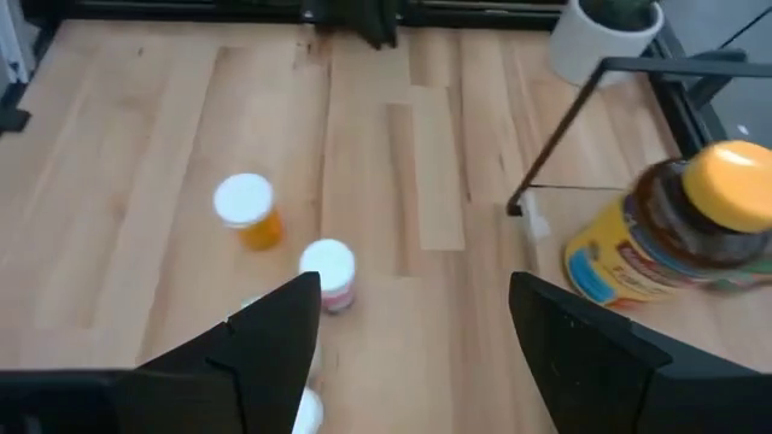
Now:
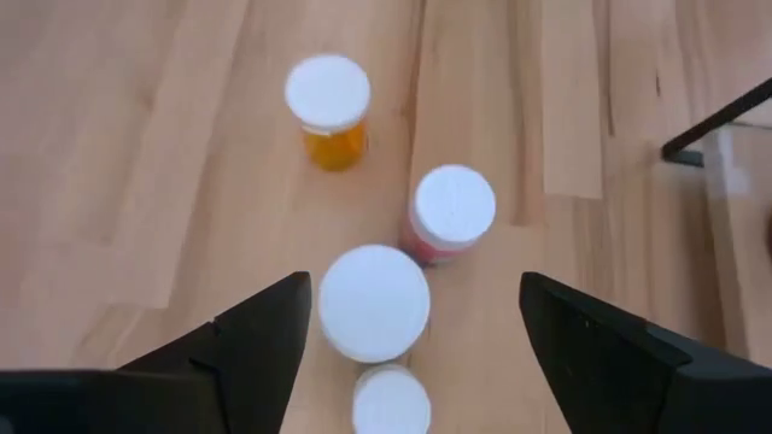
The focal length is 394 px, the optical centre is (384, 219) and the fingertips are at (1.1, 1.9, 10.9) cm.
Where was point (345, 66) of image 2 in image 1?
[254, 181]
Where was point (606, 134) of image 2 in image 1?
[464, 201]
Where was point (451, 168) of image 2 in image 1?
[330, 241]
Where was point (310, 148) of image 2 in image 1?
[239, 237]
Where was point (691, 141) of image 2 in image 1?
[517, 200]
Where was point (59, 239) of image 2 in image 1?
[47, 326]
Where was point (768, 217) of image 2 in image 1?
[563, 250]
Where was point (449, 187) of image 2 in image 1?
[331, 255]
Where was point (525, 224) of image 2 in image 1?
[406, 276]
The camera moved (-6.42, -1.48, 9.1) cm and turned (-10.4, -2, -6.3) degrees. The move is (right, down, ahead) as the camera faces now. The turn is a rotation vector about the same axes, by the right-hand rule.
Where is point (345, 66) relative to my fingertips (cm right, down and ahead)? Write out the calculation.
Match in image 1: (254, 181)
Lens distortion: small
Without the rotation = (254, 181) rotated by (10.4, 2, 6.3) degrees = (274, 94)
Parallax in x = 274 − 345 = -71 px
Pixels from centre = 274 − 384 = -110 px
Depth = (focal length × move right − pixels from centre × move ahead) / parallax = (394 × (-6.42) − (-110) × 9.1) / (-71) = (-2529.48 − (-1001)) / (-71) = -1528.48 / (-71) = 21.5 cm
Right of the camera = (x − centre x) × depth / focal length = (345 − 384) × 21.5 / 394 = -2.1 cm
Down from the camera = (y − centre y) × depth / focal length = (66 − 219) × 21.5 / 394 = -8.3 cm
Offset = (right, down, depth) − fingertips = (-2.1, -8.3, 21.5) − (1.1, 1.9, 10.9) = (-3.2, -10.2, 10.6) cm
Between the fingers? no
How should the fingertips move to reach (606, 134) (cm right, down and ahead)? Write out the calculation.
Match in image 1: (464, 201)
Lens distortion: small
Without the rotation = (464, 201) rotated by (10.4, 2, 6.3) degrees = (486, 138)
Parallax in x = 486 − 606 = -120 px
Pixels from centre = 486 − 384 = 102 px
Depth = (focal length × move right − pixels from centre × move ahead) / parallax = (394 × (-6.42) − 102 × 9.1) / (-120) = (-2529.48 − 928.2) / (-120) = -3457.68 / (-120) = 28.8 cm
Right of the camera ≈ 16.4 cm
Down from the camera ≈ -6.3 cm
Offset = (right, down, depth) − fingertips = (16.4, -6.3, 28.8) − (1.1, 1.9, 10.9) = (15.3, -8.2, 17.9) cm
Between the fingers? no
